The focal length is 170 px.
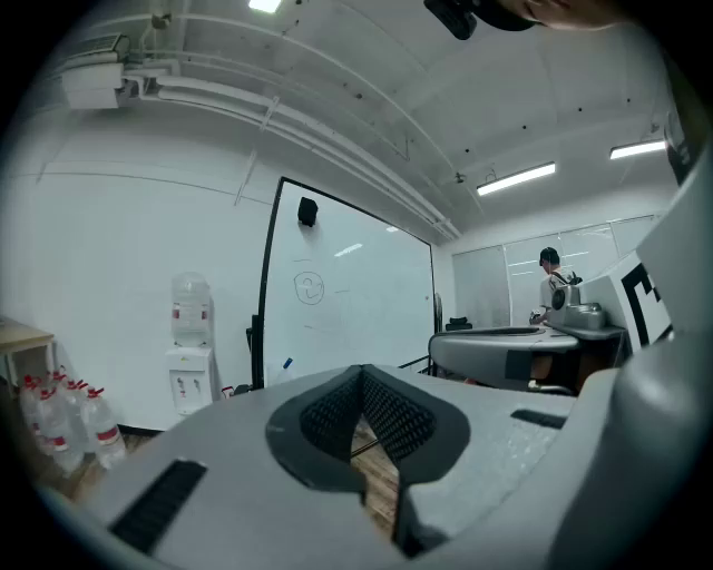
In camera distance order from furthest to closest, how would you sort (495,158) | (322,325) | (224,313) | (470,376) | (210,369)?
(495,158) → (224,313) → (210,369) → (322,325) → (470,376)

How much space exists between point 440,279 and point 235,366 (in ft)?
11.86

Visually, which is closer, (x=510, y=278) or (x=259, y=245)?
(x=259, y=245)

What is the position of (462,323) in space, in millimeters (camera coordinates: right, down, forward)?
(2038, 788, 2897)

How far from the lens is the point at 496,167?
85.69 inches

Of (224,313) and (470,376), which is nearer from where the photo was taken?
(470,376)

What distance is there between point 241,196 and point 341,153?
1.10m

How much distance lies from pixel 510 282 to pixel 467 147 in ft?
8.34

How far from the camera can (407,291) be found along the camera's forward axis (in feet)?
3.45

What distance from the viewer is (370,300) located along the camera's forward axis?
846 millimetres

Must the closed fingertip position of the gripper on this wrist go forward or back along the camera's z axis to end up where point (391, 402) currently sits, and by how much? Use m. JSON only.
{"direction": "back", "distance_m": 0.034}

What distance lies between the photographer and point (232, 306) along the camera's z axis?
1166mm

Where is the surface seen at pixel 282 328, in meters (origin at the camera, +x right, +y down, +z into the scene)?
(-0.271, 0.168, 0.568)

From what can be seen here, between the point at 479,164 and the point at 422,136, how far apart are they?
1.20 m

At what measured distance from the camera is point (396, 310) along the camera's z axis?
96.2 centimetres

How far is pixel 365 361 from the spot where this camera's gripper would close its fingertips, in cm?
75.0

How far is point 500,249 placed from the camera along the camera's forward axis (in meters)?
2.68

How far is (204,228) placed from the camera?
1066 mm

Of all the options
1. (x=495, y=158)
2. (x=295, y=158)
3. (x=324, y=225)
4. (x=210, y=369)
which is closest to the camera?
(x=324, y=225)

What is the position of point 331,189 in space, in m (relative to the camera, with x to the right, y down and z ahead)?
(-0.324, -1.165, 1.933)

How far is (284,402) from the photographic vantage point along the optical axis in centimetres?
6.4

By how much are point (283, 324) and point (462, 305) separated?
11.800 ft

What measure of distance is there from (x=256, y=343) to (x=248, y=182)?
5.248 feet

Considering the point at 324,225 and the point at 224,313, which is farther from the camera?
the point at 224,313

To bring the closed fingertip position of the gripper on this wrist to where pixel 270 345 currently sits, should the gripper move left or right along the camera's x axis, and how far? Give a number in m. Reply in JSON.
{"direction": "left", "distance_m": 0.314}

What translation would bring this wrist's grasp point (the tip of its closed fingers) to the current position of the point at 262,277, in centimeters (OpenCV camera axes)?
(-34.1, -7.1, 43.5)

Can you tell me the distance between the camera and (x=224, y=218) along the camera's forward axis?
1.18 meters
